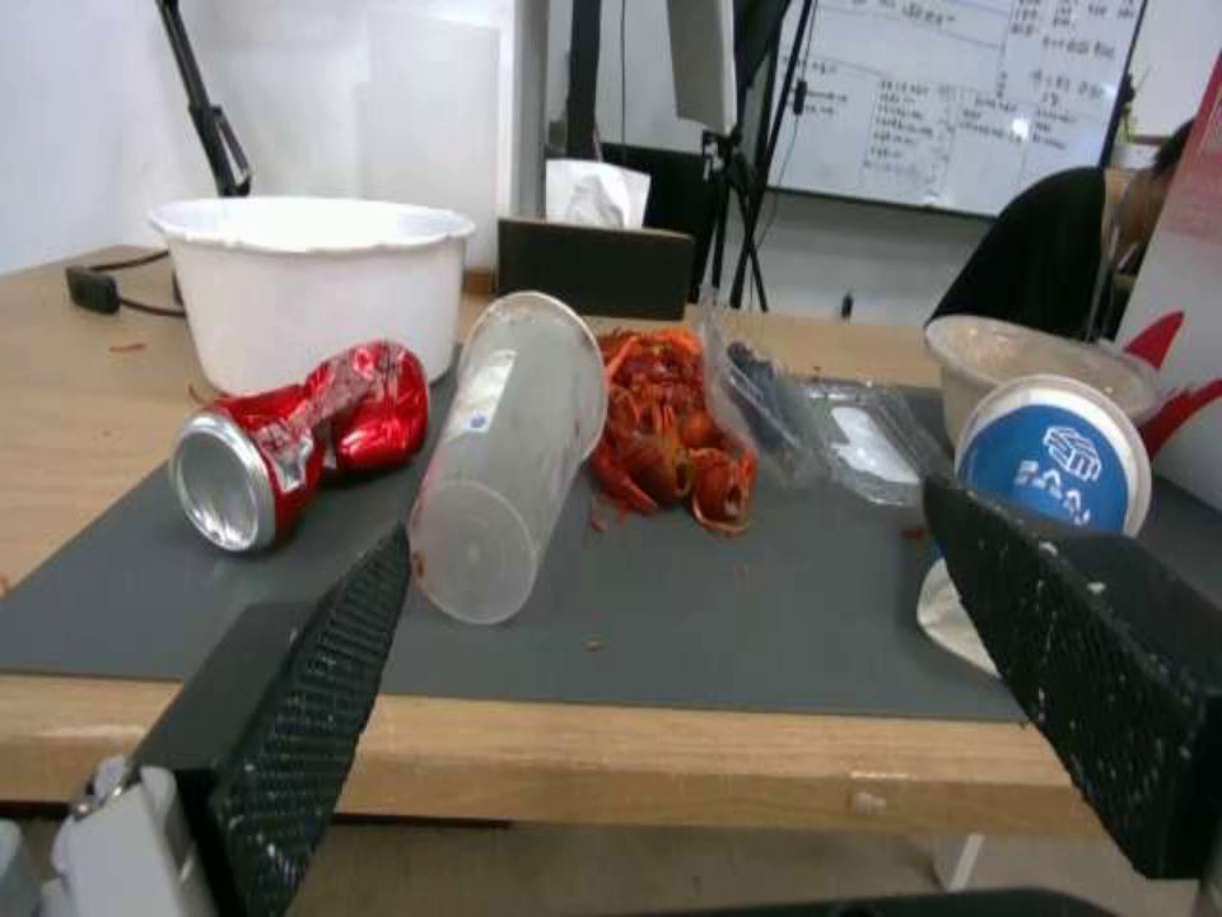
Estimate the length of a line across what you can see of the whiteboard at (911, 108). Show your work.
Real size ~ 127.5 cm
Endpoints: (802, 108), (1113, 108)
Size in the image = 1113 - 802 = 311 px
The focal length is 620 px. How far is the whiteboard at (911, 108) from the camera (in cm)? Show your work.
Depth = focal length * real size / size in the image = 620 * 127.5 / 311 = 254.2 cm
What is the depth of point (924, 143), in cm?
247.0
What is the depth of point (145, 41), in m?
0.722
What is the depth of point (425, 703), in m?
0.243
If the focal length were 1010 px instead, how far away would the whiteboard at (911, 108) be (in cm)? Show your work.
Depth = focal length * real size / size in the image = 1010 * 127.5 / 311 = 414.1 cm
